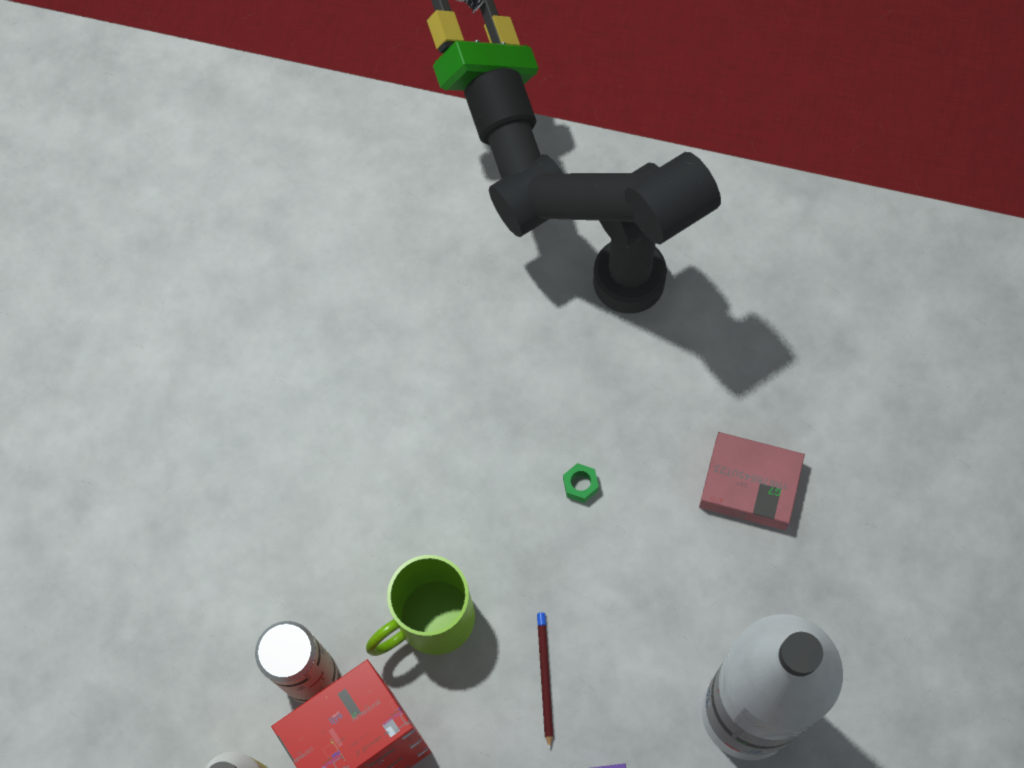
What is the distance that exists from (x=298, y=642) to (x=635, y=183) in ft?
1.617

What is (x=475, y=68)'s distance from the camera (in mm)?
1347

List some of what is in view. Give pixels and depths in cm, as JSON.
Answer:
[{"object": "can", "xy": [295, 660], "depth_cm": 119.5}, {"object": "nut", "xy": [580, 472], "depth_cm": 137.5}]

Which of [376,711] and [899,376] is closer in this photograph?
[376,711]

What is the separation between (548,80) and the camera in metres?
2.614

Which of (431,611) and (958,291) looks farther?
(958,291)

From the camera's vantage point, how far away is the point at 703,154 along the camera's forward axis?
1.513m

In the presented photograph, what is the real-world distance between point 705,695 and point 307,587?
0.396 meters

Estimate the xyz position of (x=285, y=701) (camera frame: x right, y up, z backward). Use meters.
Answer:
(-0.215, -0.301, -1.315)

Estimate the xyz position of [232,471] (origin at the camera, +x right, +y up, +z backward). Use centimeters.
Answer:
(-28.2, -8.8, -140.0)

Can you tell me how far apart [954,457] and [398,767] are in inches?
24.44

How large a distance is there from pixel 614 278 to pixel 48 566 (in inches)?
24.97

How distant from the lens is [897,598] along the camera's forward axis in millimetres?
1331

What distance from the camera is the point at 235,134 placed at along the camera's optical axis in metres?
1.542

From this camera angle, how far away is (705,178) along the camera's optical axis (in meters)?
1.188

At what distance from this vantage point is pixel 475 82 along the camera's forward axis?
1.357 m

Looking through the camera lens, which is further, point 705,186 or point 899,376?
point 899,376

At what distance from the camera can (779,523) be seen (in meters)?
1.343
